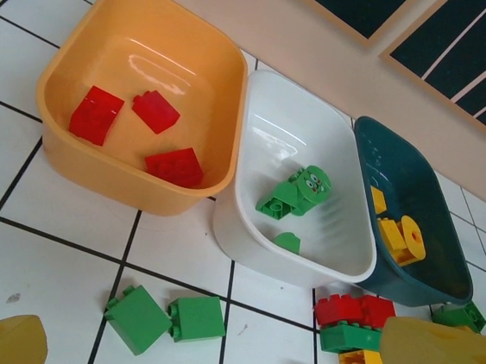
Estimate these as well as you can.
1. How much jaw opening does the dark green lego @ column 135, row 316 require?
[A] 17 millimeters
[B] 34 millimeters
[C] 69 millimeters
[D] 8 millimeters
[B] 34 millimeters
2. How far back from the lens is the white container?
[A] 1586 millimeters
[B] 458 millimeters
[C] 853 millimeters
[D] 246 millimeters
[B] 458 millimeters
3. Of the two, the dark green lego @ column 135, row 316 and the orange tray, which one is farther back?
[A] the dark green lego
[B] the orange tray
[B] the orange tray
